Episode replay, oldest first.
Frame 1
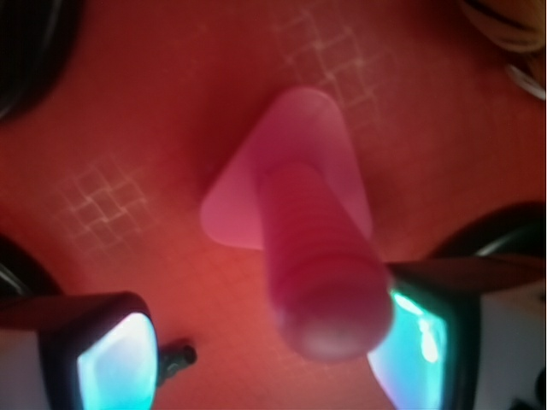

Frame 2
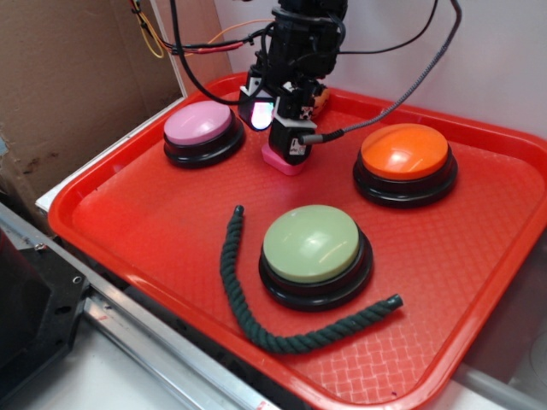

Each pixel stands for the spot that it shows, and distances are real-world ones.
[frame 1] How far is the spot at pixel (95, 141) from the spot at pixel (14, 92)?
Approximately 0.026 meters
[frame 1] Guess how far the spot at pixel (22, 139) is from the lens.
Approximately 0.078 meters
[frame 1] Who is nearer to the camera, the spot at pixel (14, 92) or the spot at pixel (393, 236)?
The spot at pixel (14, 92)
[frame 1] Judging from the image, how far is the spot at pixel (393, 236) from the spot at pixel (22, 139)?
Approximately 0.122 meters
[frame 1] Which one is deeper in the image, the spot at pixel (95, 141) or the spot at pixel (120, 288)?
The spot at pixel (120, 288)
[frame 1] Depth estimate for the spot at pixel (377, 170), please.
Approximately 0.085 meters
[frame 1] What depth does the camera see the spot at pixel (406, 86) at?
Approximately 0.074 meters
